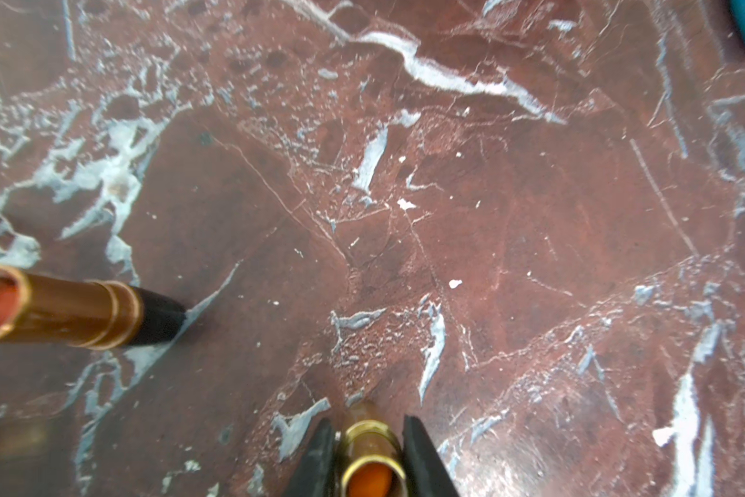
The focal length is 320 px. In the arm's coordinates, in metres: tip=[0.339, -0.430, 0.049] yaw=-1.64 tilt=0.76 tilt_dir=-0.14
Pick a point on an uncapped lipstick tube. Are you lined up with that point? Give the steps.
Uncapped lipstick tube: pixel (368, 483)
Spot straight below the gripper: (368, 429)
Error right in the picture ≈ -0.001 m
Error up in the picture ≈ -0.008 m
Picture right, in the arm's axes = (cos(yaw), sin(yaw)) = (cos(-1.64), sin(-1.64)) = (-0.069, -0.998)
Picture up, in the arm's axes = (-sin(yaw), cos(yaw)) = (0.998, -0.069)
Move = error right · picture right + error up · picture up = -0.001 · (-0.069, -0.998) + (-0.008) · (0.998, -0.069) = (-0.008, 0.002) m
Goal = tip + move = (0.339, -0.430) + (-0.008, 0.002) = (0.331, -0.428) m
Length of the move = √((-0.008)² + 0.002²) = 0.008 m
Lined up (within 0.02 m)? 0.008 < 0.02, so yes
